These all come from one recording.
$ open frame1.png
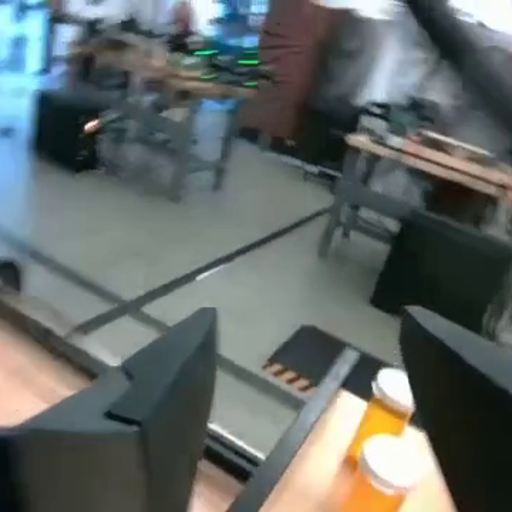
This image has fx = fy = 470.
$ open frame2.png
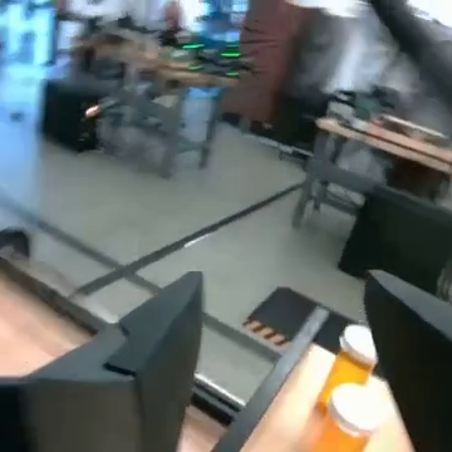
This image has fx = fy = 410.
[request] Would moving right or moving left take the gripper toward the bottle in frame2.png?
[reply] Right
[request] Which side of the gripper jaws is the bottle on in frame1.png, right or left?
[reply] Right
